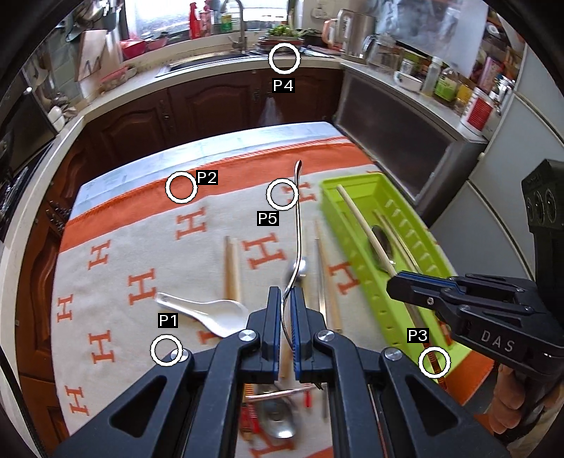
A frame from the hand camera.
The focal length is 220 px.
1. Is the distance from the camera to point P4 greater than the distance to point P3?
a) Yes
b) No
a
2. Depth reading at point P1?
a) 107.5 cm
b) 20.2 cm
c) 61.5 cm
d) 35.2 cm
b
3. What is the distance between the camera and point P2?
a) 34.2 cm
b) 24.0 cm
a
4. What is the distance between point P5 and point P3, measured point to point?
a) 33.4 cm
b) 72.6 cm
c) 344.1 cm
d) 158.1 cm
a
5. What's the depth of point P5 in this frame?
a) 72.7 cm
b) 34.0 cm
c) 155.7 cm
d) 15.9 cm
b
